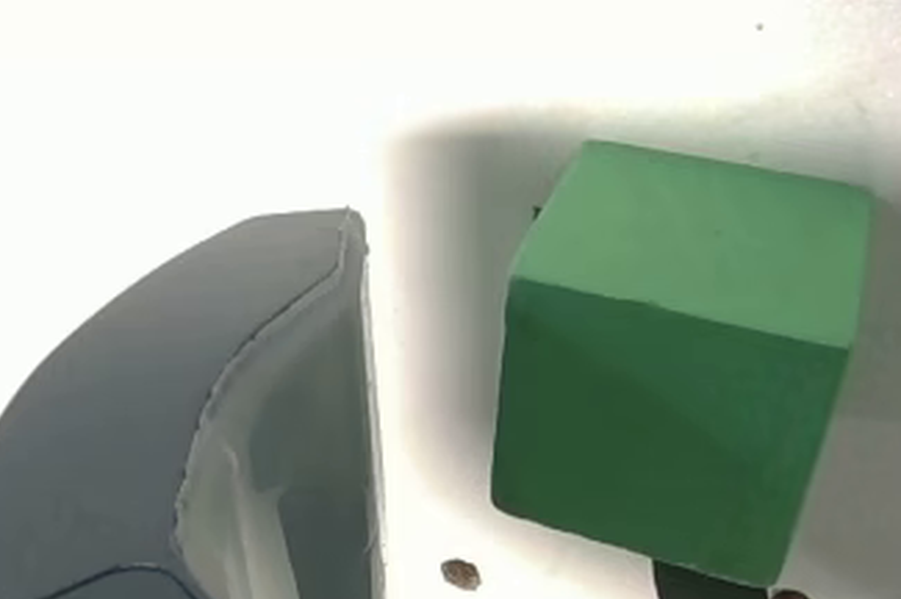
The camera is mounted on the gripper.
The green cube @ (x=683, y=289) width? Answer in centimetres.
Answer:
Approximately 3.8 cm.
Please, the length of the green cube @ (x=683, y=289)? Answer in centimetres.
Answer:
5.4 cm.
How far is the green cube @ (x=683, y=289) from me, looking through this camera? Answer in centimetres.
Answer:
Close to 12.7 cm.
